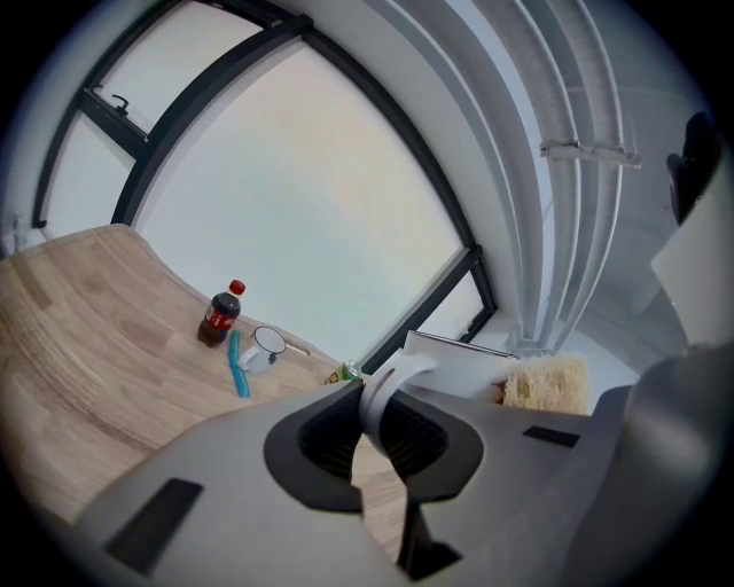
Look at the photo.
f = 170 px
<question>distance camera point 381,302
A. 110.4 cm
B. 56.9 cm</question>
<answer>A. 110.4 cm</answer>
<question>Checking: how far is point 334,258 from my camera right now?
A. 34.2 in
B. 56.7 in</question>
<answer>A. 34.2 in</answer>
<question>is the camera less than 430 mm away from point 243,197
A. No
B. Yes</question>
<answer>A. No</answer>
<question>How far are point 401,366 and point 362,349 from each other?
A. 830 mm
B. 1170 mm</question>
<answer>B. 1170 mm</answer>
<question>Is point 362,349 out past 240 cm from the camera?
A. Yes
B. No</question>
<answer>B. No</answer>
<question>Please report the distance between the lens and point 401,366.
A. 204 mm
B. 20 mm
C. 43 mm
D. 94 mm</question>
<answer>D. 94 mm</answer>
